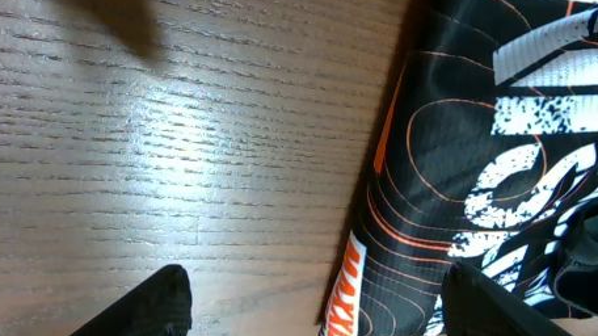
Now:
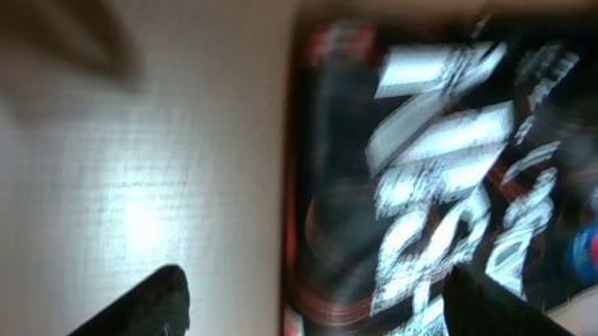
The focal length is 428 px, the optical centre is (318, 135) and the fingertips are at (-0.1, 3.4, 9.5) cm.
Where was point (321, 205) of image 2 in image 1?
[425, 116]
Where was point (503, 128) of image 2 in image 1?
out of view
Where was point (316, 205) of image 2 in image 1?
[418, 115]
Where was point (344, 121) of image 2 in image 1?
[477, 23]
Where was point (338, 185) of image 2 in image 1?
[451, 95]
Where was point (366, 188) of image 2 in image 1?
[481, 106]
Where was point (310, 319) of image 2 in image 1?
[376, 246]
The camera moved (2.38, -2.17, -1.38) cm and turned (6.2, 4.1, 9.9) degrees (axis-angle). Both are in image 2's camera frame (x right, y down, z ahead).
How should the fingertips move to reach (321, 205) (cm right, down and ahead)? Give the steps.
In image 1: (425, 116)
Lens distortion: small
Corrected for the turn = (425, 116) rotated by (-6.2, -4.1, -9.9) degrees = (392, 147)
Disparity in x = 392 - 321 = 71 px
Pixels from centre = 392 - 318 = 74 px
Depth = (focal length × move right - pixels from centre × move ahead) / disparity = (428 × 2.38 - 74 × (-1.38)) / 71 = (1018.64 - (-102.12)) / 71 = 1120.76 / 71 = 15.8 cm
Right of the camera = (x - centre x) × depth / focal length = (321 - 318) × 15.8 / 428 = 0.1 cm
Down from the camera = (y - centre y) × depth / focal length = (205 - 135) × 15.8 / 428 = 2.6 cm
Offset = (right, down, depth) - fingertips = (0.1, 2.6, 15.8) - (-0.1, 3.4, 9.5) = (0.2, -0.8, 6.3) cm
Between the fingers? no
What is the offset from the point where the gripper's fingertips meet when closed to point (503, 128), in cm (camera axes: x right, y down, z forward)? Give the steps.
In image 1: out of view, so can't triangulate
Depth ≈ 17.2 cm
Right of the camera = (x - centre x) × depth / focal length = (503 - 318) × 17.2 / 428 = 7.4 cm
Down from the camera = (y - centre y) × depth / focal length = (128 - 135) × 17.2 / 428 = -0.3 cm
Offset = (right, down, depth) - fingertips = (7.4, -0.3, 17.2) - (-0.1, 3.4, 9.5) = (7.5, -3.7, 7.7) cm
Between the fingers? no
